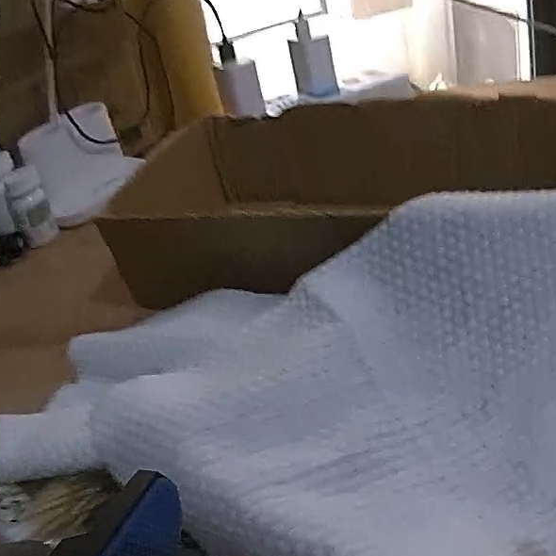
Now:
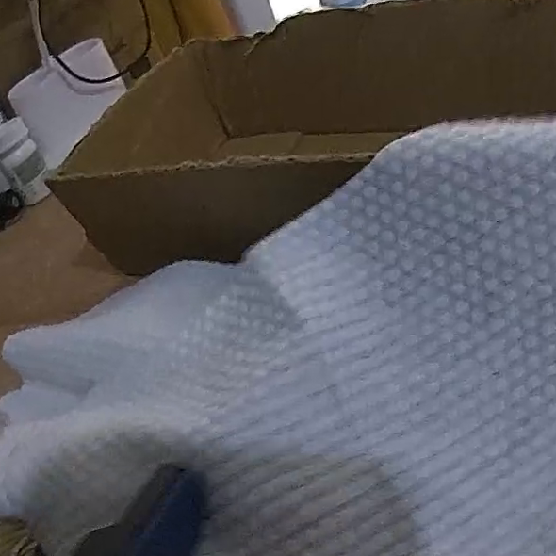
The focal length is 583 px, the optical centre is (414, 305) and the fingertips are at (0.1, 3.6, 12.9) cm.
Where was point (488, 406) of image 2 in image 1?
[467, 376]
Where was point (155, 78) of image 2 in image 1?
[178, 144]
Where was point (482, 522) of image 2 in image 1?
[467, 449]
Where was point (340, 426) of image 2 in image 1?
[366, 383]
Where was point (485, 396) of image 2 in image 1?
[465, 370]
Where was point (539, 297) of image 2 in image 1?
[500, 305]
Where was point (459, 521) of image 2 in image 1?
[451, 447]
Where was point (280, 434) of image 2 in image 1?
[325, 388]
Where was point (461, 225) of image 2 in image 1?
[448, 260]
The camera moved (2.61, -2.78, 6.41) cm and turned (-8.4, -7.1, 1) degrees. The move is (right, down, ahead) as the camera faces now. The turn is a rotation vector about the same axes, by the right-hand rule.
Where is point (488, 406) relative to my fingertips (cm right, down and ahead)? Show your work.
Same point in image 1: (467, 376)
Lens distortion: small
Corrected for the turn = (467, 376) rotated by (8.4, 7.1, -1) degrees = (541, 289)
Parallax in y = 289 - 406 = -117 px
Pixels from centre = 289 - 305 = -16 px
Depth = (focal length × move down - pixels from centre × move ahead) / parallax = (583 × (-2.78) - (-16) × 6.41) / (-117) = (-1620.74 - (-102.56)) / (-117) = -1518.18 / (-117) = 13.0 cm
Right of the camera = (x - centre x) × depth / focal length = (488 - 414) × 13.0 / 583 = 1.7 cm
Down from the camera = (y - centre y) × depth / focal length = (406 - 305) × 13.0 / 583 = 2.3 cm
From the fingertips = (right, down, depth) - fingertips = (1.7, 2.3, 13.0) - (0.1, 3.6, 12.9) = (1.6, -1.3, 0.1) cm
Would closing now pinch that exact spot? maybe
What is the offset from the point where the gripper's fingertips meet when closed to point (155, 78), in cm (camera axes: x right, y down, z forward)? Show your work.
Same point in image 1: (178, 144)
Lens distortion: too large to triangulate
Depth by eye ≈ 26.7 cm
Right of the camera ≈ -13.5 cm
Down from the camera ≈ -11.9 cm
From the fingertips = (right, down, depth) - fingertips = (-13.5, -11.9, 26.7) - (0.1, 3.6, 12.9) = (-13.6, -15.5, 13.8) cm
Would closing now pinch that exact spot? no
